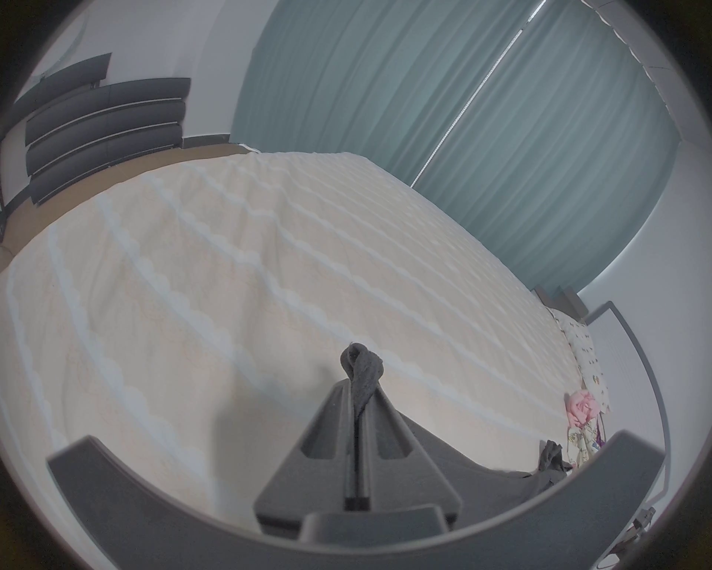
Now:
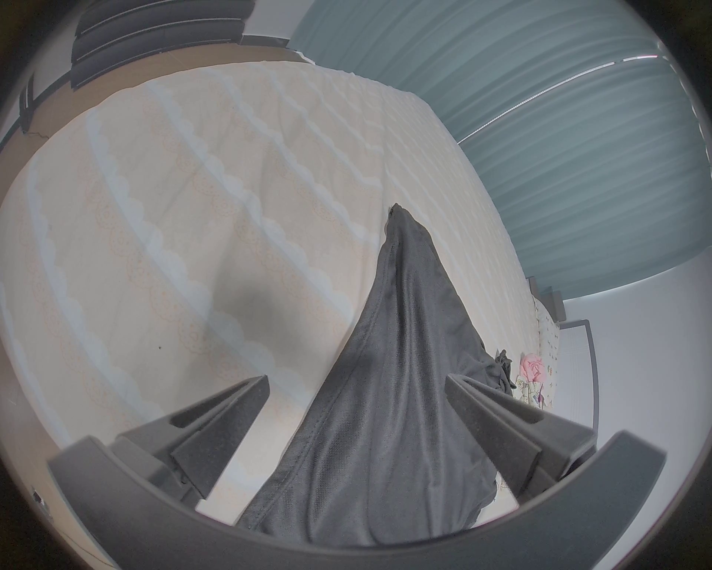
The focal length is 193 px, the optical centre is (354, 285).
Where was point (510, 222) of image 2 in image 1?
[494, 243]
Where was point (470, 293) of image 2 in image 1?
[477, 414]
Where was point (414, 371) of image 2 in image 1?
out of view
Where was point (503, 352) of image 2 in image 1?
[547, 443]
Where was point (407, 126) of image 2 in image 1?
[331, 192]
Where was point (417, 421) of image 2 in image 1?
out of view
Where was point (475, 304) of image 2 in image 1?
[491, 420]
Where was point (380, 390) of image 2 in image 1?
out of view
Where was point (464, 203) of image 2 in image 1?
[435, 260]
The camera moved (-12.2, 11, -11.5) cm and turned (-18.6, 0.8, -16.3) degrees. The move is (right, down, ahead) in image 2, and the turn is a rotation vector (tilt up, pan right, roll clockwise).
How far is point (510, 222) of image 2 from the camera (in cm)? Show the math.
Same point in image 1: (494, 243)
Lens distortion: too large to triangulate
Depth by eye ≈ 119.2 cm
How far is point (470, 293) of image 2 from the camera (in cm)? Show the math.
Same point in image 1: (477, 414)
Lens distortion: too large to triangulate
Depth by eye ≈ 34.5 cm
